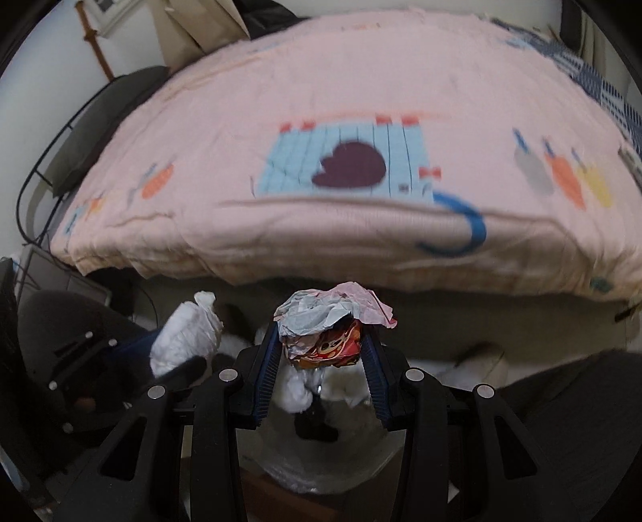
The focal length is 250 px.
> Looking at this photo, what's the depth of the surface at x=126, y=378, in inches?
4.4 inches
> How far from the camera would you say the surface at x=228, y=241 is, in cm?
16.1 centimetres
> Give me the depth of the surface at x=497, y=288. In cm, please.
14.8 centimetres
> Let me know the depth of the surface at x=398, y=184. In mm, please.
130 millimetres
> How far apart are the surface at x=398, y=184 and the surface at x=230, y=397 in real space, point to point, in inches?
5.2 inches
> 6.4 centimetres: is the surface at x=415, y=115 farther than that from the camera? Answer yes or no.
yes
